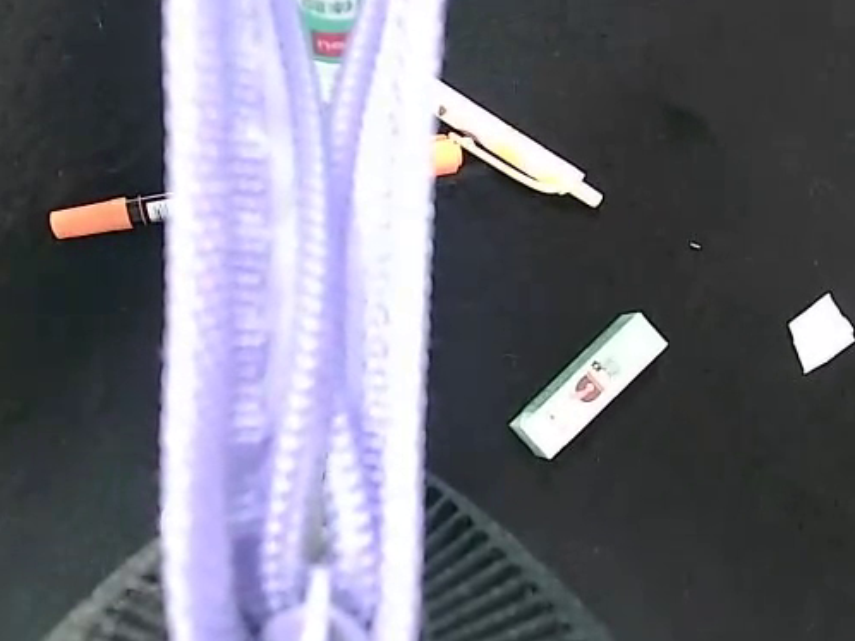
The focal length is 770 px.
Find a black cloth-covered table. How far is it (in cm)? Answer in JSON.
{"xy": [773, 112], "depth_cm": 29.6}
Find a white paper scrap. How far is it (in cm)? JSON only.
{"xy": [823, 334], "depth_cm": 29.7}
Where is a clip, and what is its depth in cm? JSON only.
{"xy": [524, 162], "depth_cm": 27.9}
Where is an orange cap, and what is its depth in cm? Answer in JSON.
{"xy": [122, 215], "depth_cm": 27.2}
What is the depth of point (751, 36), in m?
0.30
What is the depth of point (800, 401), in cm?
29.6
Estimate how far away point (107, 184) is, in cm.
27.2
